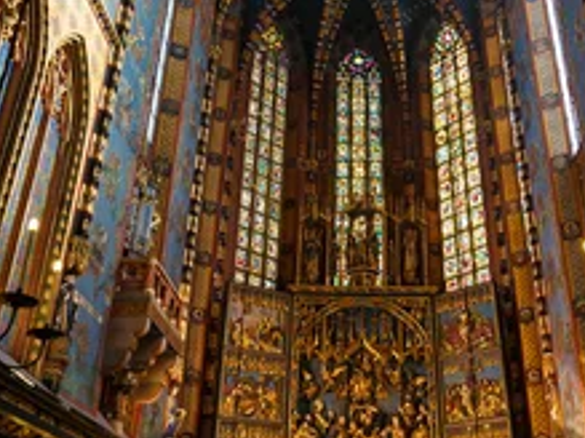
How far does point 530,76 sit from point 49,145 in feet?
43.9

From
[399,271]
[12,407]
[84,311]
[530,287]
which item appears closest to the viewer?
[12,407]

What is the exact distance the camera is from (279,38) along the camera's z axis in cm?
3077

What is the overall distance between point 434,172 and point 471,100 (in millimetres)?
3147

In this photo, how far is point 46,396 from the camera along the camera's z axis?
1011 cm

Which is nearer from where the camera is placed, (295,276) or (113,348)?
(113,348)

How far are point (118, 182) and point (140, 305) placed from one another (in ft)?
8.48

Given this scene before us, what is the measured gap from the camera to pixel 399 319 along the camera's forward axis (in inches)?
954

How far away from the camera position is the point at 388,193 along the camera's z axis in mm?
28132

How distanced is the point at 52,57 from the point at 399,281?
1595 centimetres

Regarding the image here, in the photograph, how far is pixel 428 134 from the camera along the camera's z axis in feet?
94.7

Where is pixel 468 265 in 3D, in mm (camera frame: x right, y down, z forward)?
(6222, 1623, 25321)

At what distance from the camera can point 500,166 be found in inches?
933

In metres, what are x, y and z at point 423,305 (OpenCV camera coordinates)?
(4.42, 2.87, 24.24)

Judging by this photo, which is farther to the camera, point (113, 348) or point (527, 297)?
point (527, 297)

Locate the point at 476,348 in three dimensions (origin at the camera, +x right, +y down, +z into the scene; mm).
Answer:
(5812, 4030, 22641)

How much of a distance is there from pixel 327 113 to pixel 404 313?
990cm

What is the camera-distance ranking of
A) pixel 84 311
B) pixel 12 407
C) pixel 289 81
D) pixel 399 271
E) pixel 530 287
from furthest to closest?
pixel 289 81, pixel 399 271, pixel 530 287, pixel 84 311, pixel 12 407

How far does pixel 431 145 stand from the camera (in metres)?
28.6

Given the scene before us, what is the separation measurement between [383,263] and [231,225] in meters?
5.53

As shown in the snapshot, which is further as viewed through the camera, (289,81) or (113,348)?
(289,81)

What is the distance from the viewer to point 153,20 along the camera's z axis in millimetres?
18299

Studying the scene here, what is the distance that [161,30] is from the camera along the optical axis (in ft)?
63.2
